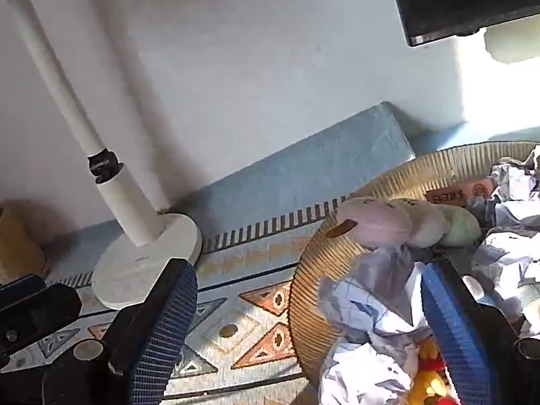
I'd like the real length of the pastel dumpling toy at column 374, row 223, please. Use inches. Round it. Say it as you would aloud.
two inches

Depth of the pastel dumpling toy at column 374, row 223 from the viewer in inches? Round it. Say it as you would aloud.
ten inches

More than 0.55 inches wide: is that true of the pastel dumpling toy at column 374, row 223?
yes

